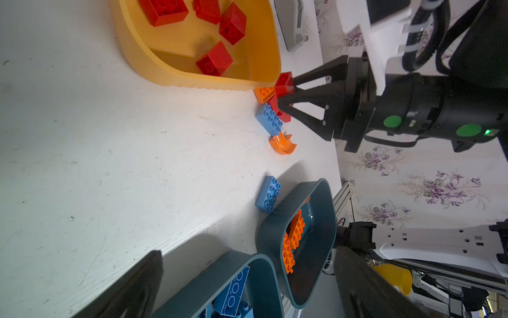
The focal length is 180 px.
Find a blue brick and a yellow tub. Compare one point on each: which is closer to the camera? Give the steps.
Blue brick: pixel (267, 117), depth: about 35.8 cm
Yellow tub: pixel (163, 51), depth: about 23.1 cm
Depths: 23.1 < 35.8
Answer: yellow tub
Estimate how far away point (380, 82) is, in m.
0.16
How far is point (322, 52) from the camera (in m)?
0.73
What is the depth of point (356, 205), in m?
0.80
